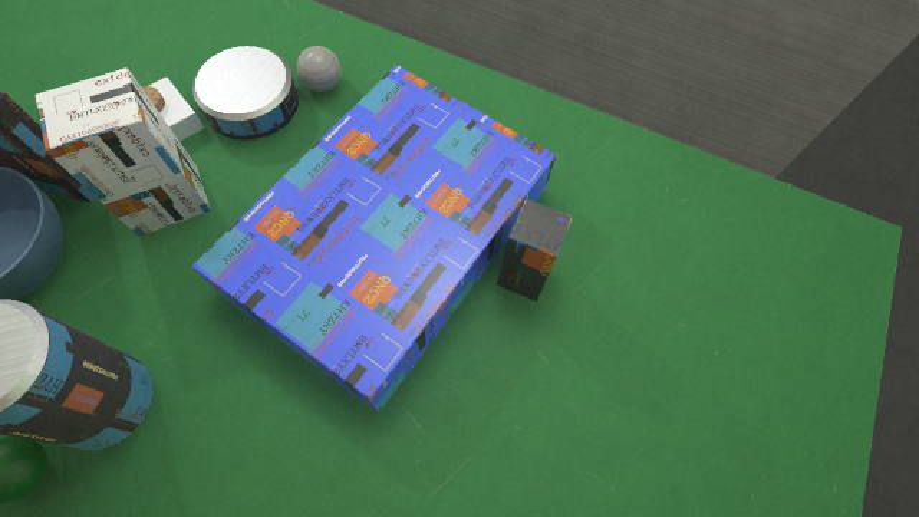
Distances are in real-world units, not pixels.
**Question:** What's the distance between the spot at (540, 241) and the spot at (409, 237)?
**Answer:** about 0.096 meters

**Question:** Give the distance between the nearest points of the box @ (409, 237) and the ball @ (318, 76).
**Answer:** about 0.054 meters

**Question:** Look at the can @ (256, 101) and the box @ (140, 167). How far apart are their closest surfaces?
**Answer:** about 0.035 meters

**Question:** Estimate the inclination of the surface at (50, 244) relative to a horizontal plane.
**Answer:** about 80 degrees

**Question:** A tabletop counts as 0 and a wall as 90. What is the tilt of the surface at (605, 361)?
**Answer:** about 0 degrees

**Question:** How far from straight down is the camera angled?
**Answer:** about 25 degrees

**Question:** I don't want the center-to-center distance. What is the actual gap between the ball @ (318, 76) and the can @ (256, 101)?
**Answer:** about 0.005 meters

